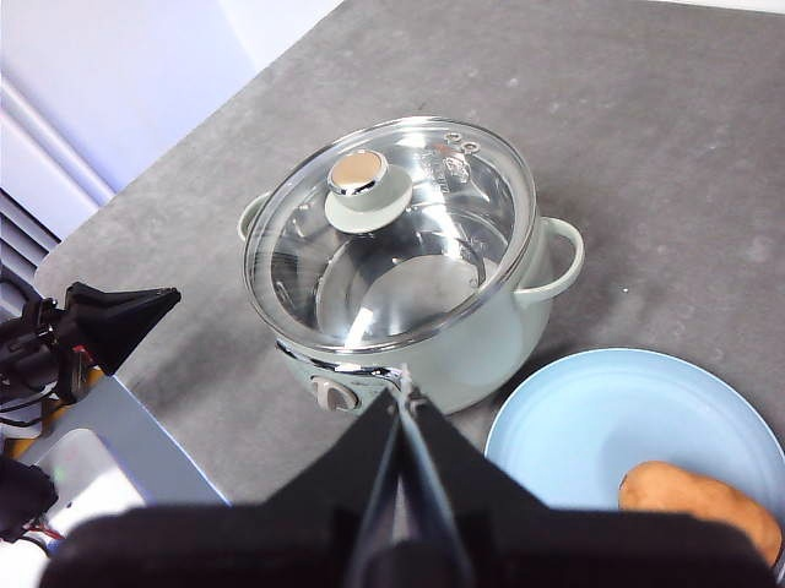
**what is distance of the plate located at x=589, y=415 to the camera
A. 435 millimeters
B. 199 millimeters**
A

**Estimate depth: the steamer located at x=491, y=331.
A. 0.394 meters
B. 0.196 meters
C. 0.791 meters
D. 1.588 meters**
A

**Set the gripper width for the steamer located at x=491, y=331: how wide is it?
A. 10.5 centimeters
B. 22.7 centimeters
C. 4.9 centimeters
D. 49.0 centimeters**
B

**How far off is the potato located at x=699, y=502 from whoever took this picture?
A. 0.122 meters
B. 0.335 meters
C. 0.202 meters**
B

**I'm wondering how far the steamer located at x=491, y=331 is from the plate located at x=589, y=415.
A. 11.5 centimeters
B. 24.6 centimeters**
A

